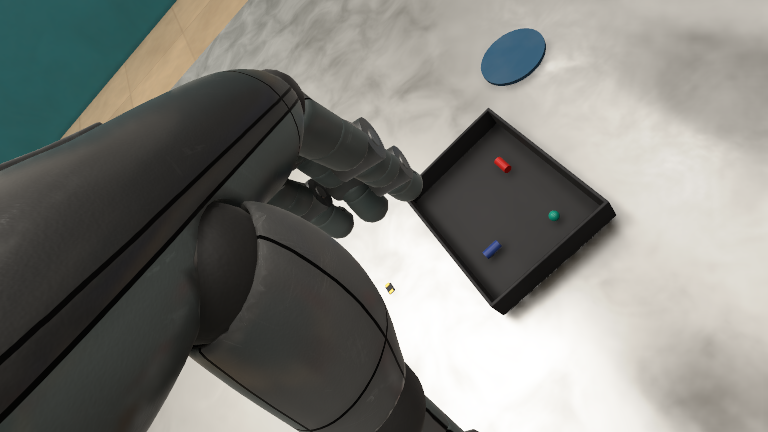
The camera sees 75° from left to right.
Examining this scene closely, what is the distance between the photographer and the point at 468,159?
1.641 feet

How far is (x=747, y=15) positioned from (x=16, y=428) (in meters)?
0.51

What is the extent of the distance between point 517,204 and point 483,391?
16.2cm

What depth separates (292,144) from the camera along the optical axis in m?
0.12

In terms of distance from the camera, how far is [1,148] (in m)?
4.06

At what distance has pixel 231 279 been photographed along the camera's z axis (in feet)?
0.28

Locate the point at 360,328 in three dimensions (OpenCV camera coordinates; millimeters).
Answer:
(-5, 22, 98)

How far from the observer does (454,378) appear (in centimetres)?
41.4

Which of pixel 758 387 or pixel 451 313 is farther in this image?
pixel 451 313

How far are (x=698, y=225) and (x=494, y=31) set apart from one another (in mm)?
312

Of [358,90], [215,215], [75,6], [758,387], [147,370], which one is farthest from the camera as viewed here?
[75,6]

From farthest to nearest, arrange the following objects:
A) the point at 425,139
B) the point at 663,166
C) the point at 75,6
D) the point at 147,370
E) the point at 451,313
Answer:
the point at 75,6
the point at 425,139
the point at 451,313
the point at 663,166
the point at 147,370

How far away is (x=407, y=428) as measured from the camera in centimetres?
11.3

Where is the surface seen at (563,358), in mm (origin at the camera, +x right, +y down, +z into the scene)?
(133, 106, 371)

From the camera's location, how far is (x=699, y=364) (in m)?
0.32

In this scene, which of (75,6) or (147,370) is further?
(75,6)

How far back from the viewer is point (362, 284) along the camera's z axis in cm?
10.1

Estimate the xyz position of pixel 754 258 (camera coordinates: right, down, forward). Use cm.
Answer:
(24.3, 2.8, 32.9)

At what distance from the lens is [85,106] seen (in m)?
4.14

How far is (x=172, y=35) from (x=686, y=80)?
391.7 cm

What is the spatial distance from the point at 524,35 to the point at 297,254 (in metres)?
0.51

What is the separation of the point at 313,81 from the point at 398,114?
0.20 metres

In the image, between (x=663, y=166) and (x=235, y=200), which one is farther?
(x=663, y=166)
